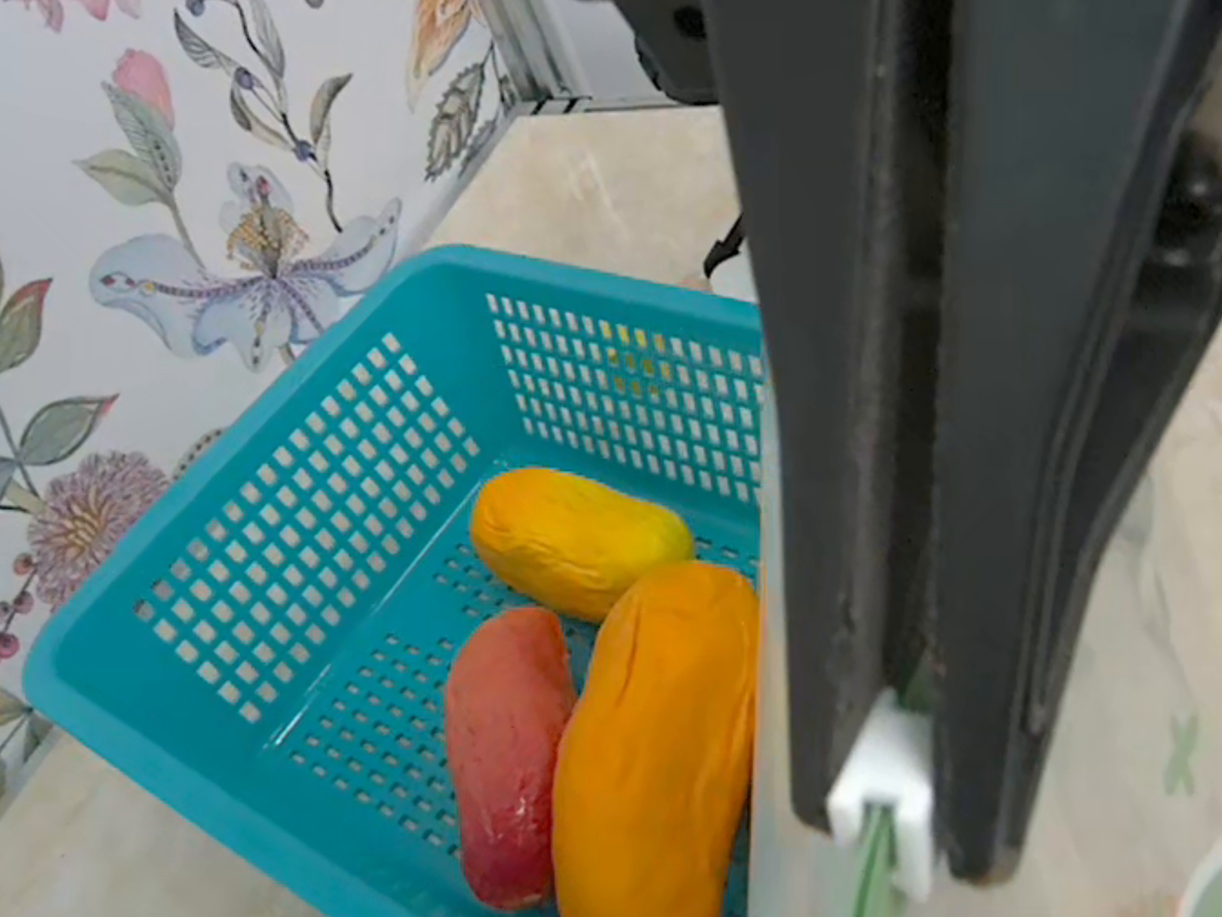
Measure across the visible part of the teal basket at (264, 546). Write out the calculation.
Physical size ≈ 26.2 cm
Opposite edges: (284, 885), (701, 291)
Apparent size = √((701 - 284)² + (885 - 291)²) = 726 px
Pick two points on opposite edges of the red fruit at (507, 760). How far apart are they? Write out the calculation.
Physical size ≈ 11.3 cm
Opposite edges: (502, 910), (514, 608)
Apparent size = √((514 - 502)² + (910 - 608)²) = 302 px
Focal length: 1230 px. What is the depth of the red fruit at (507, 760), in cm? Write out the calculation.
Depth = focal length · physical size / apparent size = 1230 · 11.3 / 302 = 46.0 cm
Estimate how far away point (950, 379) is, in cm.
9.7
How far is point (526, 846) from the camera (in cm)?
43.0
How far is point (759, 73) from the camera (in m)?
0.106
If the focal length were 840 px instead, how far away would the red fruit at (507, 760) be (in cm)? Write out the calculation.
Depth = focal length · physical size / apparent size = 840 · 11.3 / 302 = 31.4 cm
